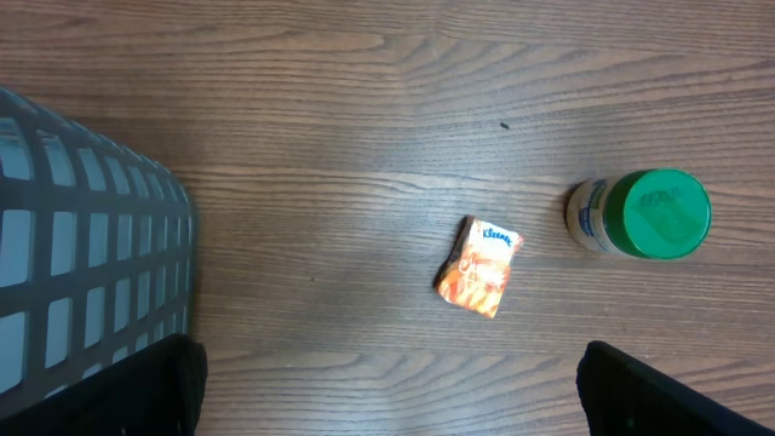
### How far to the left or right of where the gripper is pointing is the jar? Tell me briefly.
17.7 centimeters right, approximately.

### How far apart are the fingertips and the orange tissue pack? Tell me briefly.
About 24.1 centimeters from the orange tissue pack.

### Is the jar still farther away than 9 centimeters along the line the tool tip is pointing?
yes

